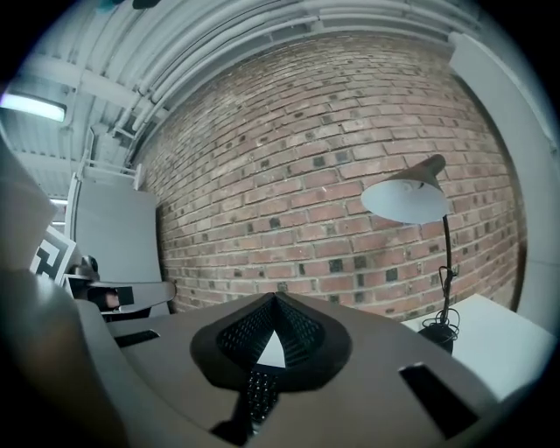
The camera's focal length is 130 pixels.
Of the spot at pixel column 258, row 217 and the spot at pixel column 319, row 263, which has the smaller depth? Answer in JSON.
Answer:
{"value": "spot at pixel column 319, row 263"}
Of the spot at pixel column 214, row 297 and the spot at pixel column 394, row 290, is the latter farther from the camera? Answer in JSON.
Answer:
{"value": false}
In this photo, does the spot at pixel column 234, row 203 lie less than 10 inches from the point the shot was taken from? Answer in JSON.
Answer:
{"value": false}
